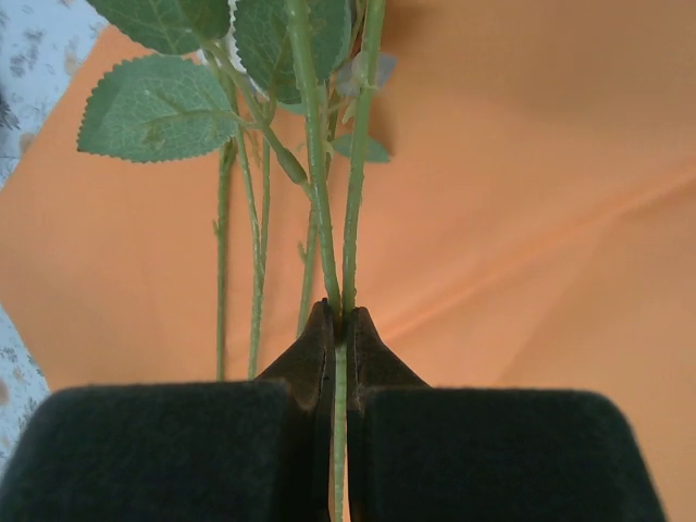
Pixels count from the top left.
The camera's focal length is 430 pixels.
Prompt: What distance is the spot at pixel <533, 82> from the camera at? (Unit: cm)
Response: 19.6

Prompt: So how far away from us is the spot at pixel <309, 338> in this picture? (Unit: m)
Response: 0.108

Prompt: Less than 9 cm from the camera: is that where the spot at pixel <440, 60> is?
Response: No

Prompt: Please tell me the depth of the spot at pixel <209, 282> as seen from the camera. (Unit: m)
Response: 0.305

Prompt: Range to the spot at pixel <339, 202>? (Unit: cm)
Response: 24.7

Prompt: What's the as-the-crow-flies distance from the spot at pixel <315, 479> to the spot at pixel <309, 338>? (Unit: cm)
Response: 5.0

